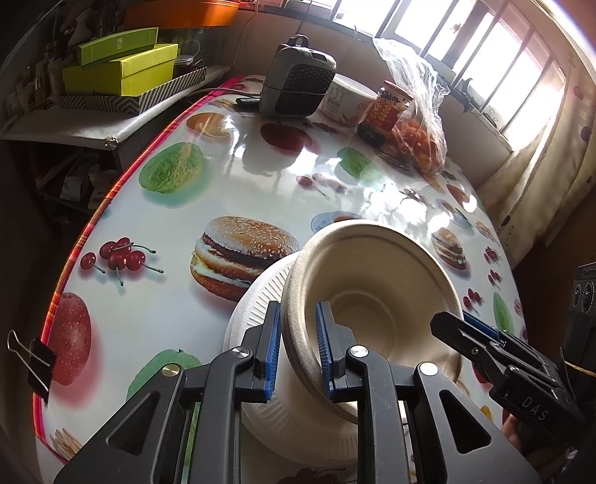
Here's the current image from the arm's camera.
Between the point at (421, 173) and the point at (299, 424), the greater distance from the camera belongs to the point at (421, 173).
In this image, the depth of the point at (125, 187) is roughly 18.6 centimeters.
The segment joining the point at (329, 268) and the point at (193, 98) has a length of 49.2 centimeters.
The z-distance from the camera to the point at (425, 118) is 38.3 centimeters.
